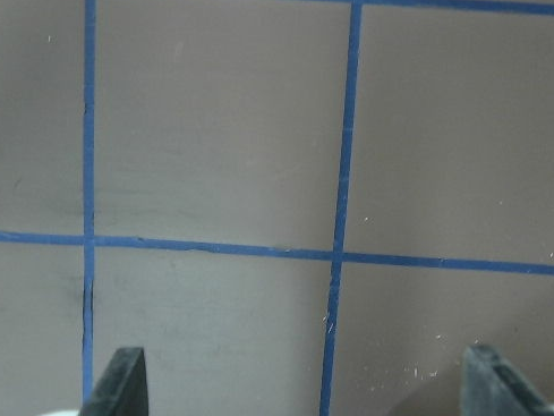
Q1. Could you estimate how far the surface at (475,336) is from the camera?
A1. ~20.2 inches.

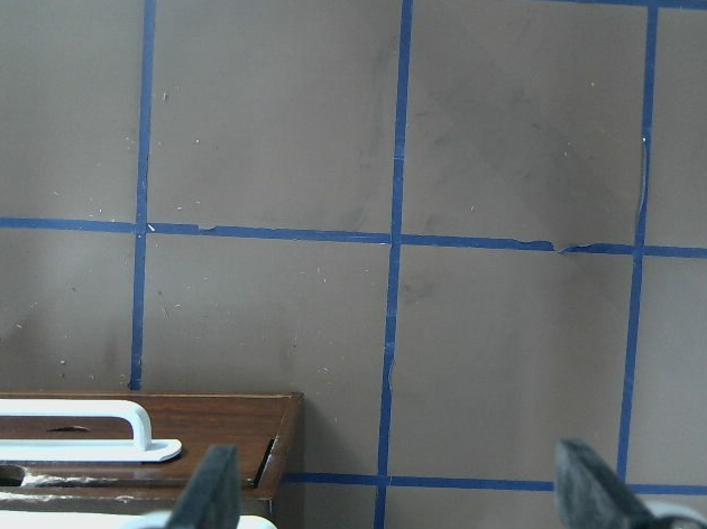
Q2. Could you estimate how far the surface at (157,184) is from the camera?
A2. ~19.8 inches.

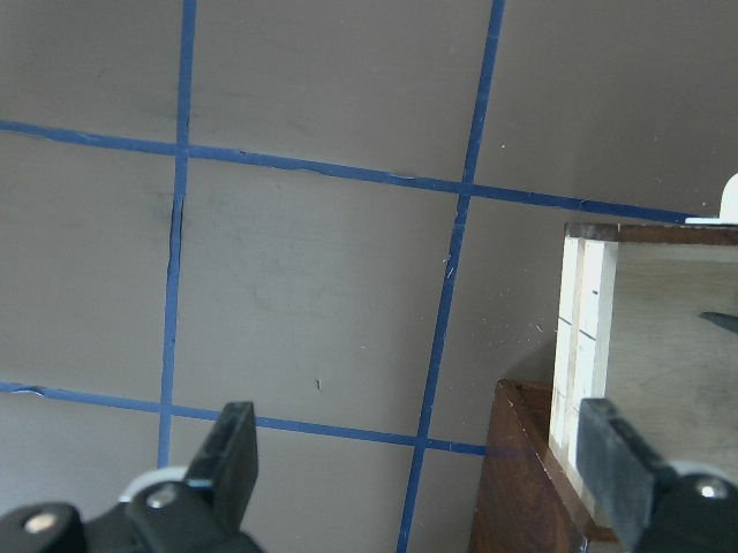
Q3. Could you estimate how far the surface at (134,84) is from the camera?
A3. ~17.1 inches.

